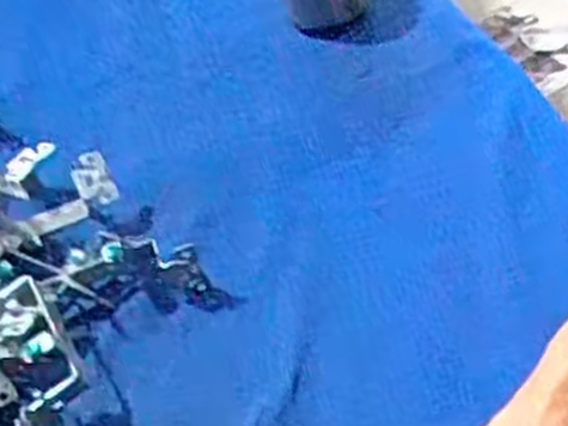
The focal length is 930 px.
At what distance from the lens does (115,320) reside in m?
0.497

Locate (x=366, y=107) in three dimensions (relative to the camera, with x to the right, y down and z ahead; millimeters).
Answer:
(53, -68, 598)

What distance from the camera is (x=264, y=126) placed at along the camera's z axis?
609 mm

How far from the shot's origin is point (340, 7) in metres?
0.650

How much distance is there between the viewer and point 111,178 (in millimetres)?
550

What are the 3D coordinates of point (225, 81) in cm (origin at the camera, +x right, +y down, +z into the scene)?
(-3.7, -8.6, 63.5)

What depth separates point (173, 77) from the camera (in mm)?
669

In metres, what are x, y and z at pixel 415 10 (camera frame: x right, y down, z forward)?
(0.093, -0.143, 0.651)

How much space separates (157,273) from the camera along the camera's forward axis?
503 mm

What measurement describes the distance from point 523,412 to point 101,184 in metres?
0.315

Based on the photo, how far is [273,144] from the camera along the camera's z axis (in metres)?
0.606

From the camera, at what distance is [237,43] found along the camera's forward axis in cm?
65.0

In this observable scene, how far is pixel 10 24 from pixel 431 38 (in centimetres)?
36.7

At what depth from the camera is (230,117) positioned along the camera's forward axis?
24.36 inches
